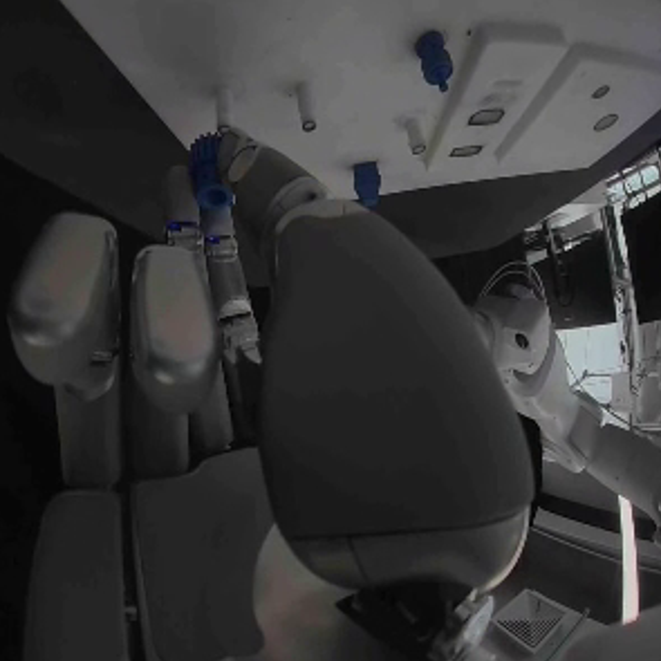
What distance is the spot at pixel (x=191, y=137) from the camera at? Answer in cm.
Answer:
That's 14.0 cm.
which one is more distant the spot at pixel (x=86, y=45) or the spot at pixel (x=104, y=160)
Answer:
The spot at pixel (x=104, y=160) is more distant.
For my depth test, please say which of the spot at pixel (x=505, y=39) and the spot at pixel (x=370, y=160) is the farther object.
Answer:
It's the spot at pixel (x=370, y=160).
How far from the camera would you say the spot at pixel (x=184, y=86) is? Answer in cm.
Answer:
Close to 10.5 cm.
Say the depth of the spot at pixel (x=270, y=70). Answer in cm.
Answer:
That's 11.0 cm.
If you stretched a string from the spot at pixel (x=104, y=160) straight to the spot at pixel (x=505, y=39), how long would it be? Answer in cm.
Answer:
Around 22.6 cm, point to point.
